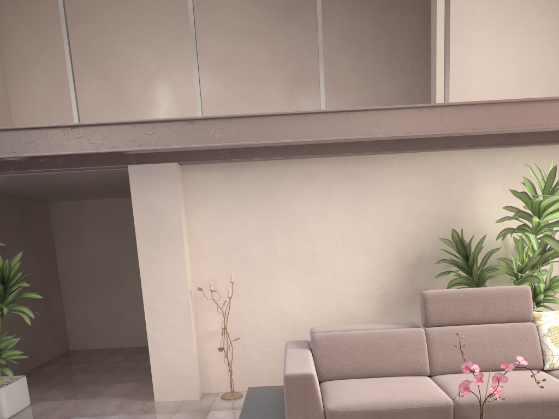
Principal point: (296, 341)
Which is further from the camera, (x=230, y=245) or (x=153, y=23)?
(x=153, y=23)

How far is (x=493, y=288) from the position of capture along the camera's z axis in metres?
3.55

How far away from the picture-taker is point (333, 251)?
4.36m

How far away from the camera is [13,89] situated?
5761 mm

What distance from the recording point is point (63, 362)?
6.23 meters

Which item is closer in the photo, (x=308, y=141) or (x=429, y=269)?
(x=308, y=141)

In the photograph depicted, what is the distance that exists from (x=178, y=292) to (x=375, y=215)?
1.83 meters

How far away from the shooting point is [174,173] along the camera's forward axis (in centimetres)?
405

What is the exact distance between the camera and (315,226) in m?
4.32

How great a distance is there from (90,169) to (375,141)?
7.92 feet

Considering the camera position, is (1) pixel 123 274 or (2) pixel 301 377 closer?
(2) pixel 301 377

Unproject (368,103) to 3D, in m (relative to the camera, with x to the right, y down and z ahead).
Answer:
(0.84, -2.79, 5.81)

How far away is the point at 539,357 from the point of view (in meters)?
3.42

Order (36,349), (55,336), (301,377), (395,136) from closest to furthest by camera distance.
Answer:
(301,377), (395,136), (36,349), (55,336)

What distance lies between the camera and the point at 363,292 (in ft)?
14.5

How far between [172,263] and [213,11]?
3394 mm

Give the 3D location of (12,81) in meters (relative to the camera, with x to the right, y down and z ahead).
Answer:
(-3.30, -3.03, 5.74)

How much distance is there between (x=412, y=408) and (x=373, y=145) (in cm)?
240

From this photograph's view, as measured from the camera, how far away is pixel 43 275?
637 centimetres

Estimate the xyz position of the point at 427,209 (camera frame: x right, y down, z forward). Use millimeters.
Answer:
(1140, -1144, 4292)

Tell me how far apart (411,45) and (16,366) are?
5836 millimetres

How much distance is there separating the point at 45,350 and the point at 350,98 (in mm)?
4874

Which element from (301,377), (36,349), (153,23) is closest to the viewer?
(301,377)
